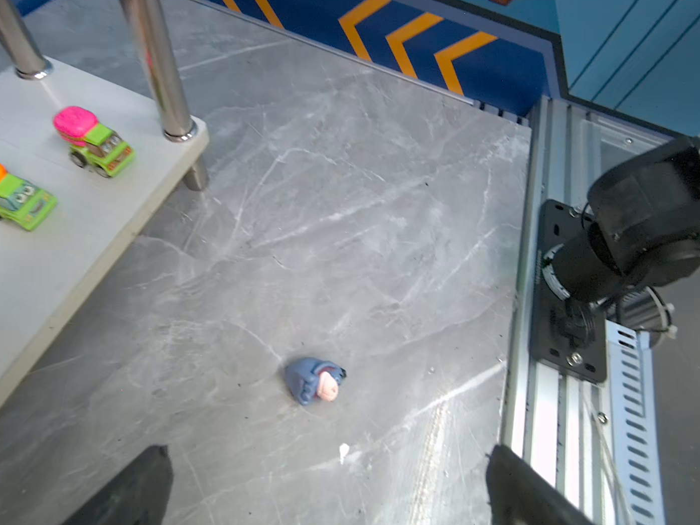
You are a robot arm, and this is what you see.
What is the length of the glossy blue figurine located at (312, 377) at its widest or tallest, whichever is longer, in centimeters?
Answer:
4.8 centimeters
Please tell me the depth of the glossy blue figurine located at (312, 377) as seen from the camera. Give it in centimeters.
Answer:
26.4 centimeters
